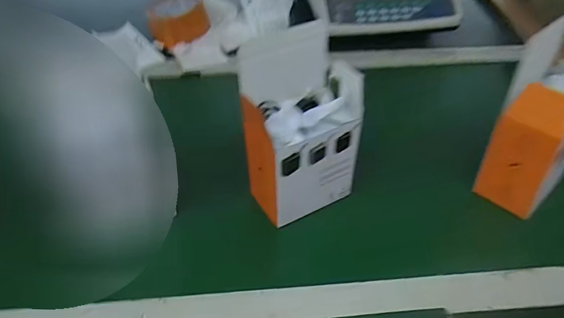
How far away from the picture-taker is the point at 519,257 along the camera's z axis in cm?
72.4

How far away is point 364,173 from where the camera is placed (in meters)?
0.877

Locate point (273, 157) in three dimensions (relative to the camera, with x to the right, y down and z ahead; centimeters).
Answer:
(-0.8, -0.1, 40.5)

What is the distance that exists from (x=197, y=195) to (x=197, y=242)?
3.52 inches

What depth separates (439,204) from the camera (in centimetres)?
81.6

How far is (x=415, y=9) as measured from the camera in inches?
28.74

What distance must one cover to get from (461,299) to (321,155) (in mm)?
182

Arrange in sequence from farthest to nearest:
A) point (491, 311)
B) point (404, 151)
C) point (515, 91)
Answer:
point (404, 151)
point (515, 91)
point (491, 311)

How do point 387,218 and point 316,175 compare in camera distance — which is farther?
point 387,218

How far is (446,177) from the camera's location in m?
0.803

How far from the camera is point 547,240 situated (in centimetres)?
69.9

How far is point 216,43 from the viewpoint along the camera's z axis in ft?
2.412

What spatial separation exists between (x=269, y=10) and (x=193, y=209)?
389 millimetres

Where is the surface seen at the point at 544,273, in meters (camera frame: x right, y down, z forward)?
(0.249, 0.109, 0.414)

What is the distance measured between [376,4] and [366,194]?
36.5 cm

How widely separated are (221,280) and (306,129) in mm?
529

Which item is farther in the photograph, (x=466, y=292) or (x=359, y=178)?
(x=359, y=178)

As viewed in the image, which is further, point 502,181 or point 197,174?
point 197,174

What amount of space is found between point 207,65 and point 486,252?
578mm

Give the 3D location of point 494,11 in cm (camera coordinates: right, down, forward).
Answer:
(41.4, -28.8, 84.7)

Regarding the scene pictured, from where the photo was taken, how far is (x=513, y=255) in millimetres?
733

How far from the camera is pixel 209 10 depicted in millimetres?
767

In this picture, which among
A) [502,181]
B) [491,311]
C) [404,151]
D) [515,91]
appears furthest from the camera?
[404,151]
